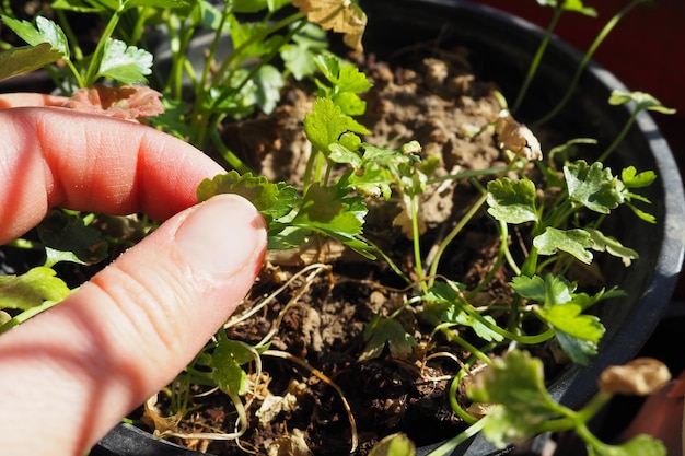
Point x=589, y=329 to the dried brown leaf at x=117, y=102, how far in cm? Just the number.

13.8

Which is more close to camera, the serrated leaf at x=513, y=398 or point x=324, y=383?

serrated leaf at x=513, y=398

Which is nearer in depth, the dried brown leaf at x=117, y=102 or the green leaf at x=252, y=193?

green leaf

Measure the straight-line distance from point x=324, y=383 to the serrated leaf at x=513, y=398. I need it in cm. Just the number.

8.8

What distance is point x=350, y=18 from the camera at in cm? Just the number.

27.7

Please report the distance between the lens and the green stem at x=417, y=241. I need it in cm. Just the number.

27.0

